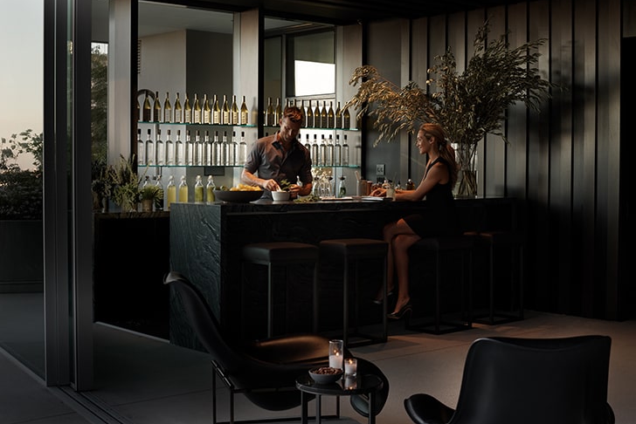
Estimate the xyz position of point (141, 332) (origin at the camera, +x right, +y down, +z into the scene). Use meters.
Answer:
(-1.49, 1.02, 6.94)

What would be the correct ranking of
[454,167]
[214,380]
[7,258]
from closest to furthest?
[214,380], [7,258], [454,167]

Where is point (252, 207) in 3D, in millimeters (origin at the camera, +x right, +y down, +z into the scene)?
(-485, -36, 6120)

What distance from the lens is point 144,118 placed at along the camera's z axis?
8.05 meters

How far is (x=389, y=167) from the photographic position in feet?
30.8

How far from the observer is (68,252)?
202 inches

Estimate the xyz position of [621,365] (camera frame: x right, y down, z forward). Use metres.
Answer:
(2.15, 1.09, 5.82)

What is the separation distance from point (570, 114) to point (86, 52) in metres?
4.69

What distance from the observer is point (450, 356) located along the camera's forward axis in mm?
6082

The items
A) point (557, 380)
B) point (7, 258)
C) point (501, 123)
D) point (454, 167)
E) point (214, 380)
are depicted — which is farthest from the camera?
point (501, 123)

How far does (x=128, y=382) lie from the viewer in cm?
529

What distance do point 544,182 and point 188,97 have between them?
373 centimetres

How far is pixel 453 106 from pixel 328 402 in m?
4.00

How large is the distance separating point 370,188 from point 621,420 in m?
3.79

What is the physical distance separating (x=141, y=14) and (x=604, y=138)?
188 inches

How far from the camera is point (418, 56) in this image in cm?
902

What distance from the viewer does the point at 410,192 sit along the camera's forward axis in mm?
7028

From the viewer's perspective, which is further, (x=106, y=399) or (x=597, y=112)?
(x=597, y=112)

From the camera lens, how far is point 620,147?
7.41m

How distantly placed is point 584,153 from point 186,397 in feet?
15.1

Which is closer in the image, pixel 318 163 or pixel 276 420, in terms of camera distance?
pixel 276 420

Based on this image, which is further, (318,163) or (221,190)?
(318,163)

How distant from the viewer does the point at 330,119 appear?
942 centimetres
